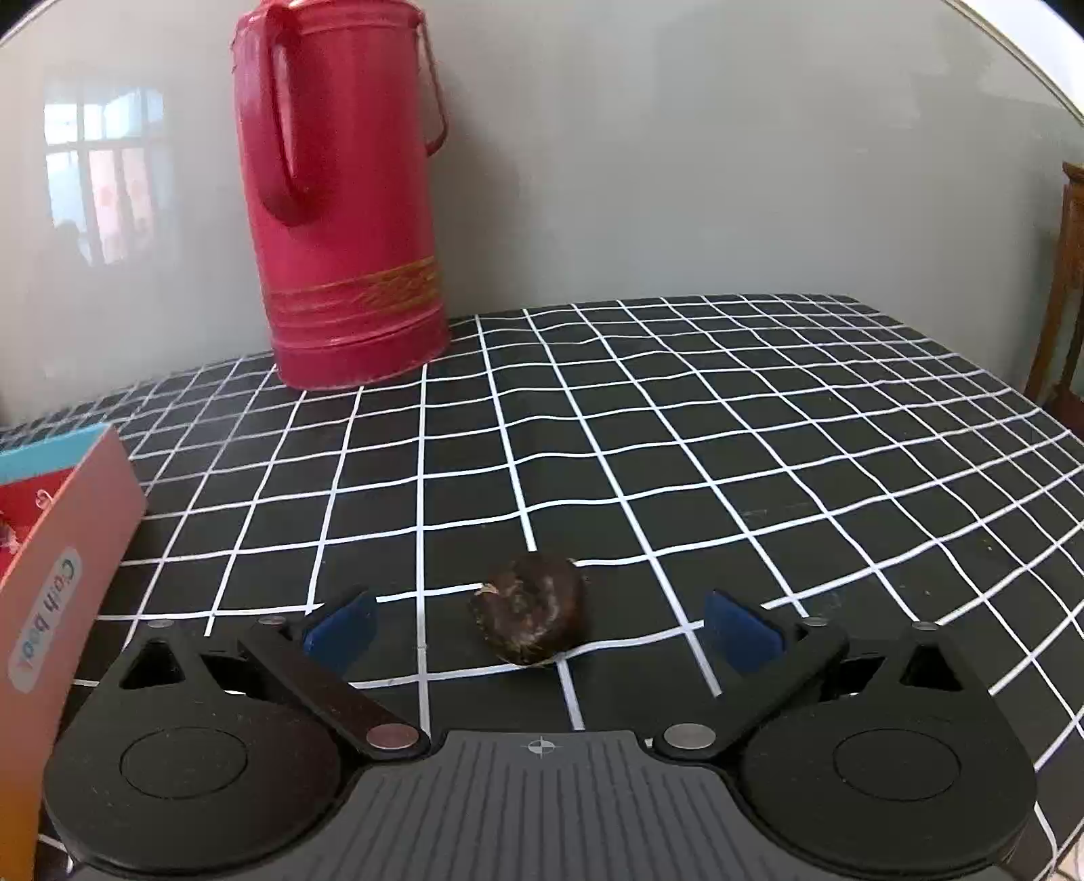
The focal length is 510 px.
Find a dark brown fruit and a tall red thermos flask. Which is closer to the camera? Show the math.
Dark brown fruit: pixel (528, 613), depth ≈ 15.1 cm
Tall red thermos flask: pixel (325, 74), depth ≈ 21.9 cm
Depths: 15.1 < 21.9
Closer to the camera: dark brown fruit
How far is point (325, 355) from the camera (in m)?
0.327
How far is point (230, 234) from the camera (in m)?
0.375
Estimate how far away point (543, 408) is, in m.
0.300
